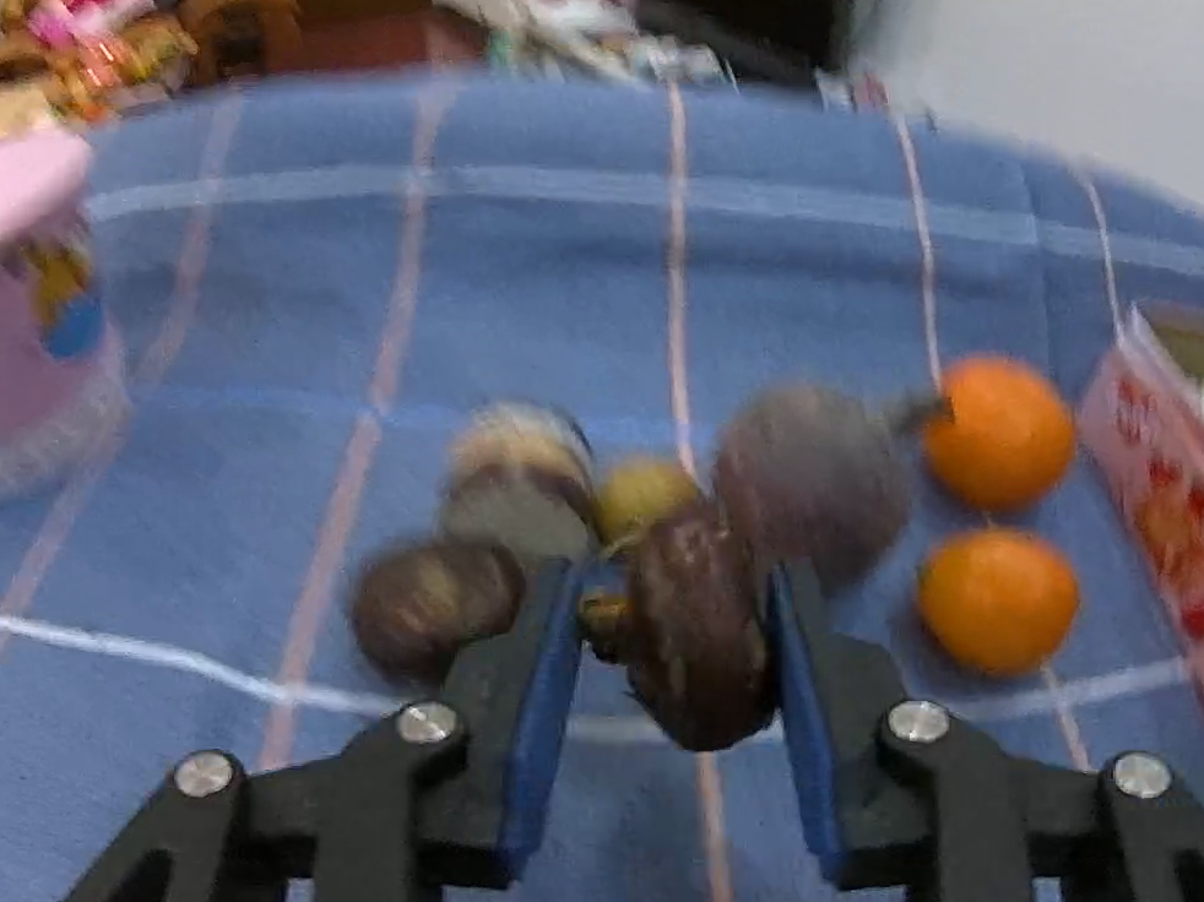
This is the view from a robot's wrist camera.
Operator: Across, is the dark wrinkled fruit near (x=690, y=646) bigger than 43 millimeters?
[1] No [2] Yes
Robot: 1
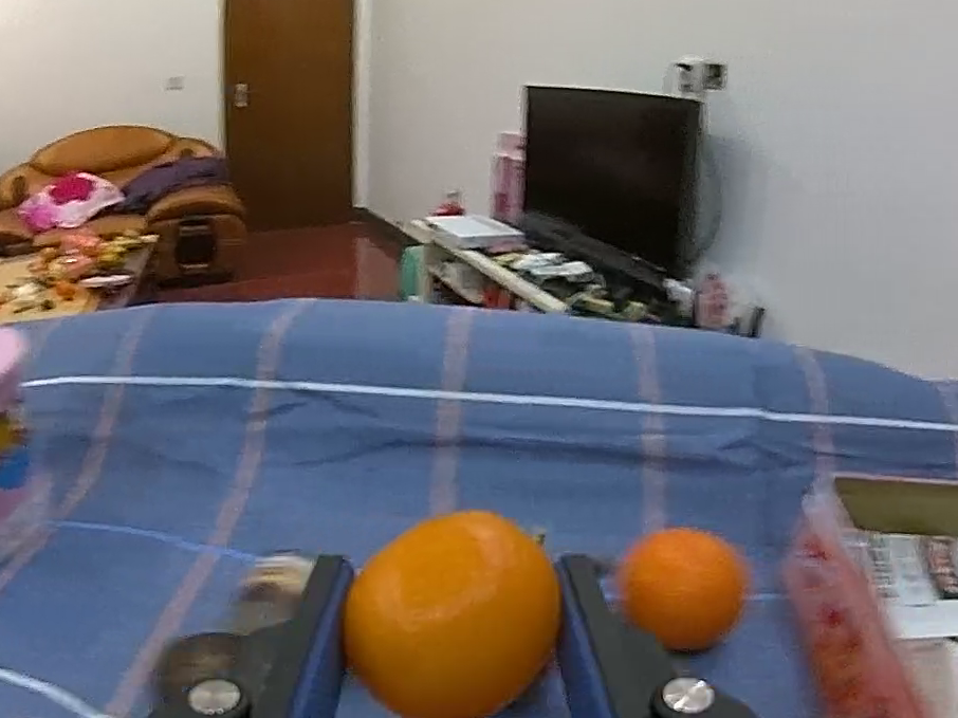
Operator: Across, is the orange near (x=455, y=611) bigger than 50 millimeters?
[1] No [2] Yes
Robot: 1
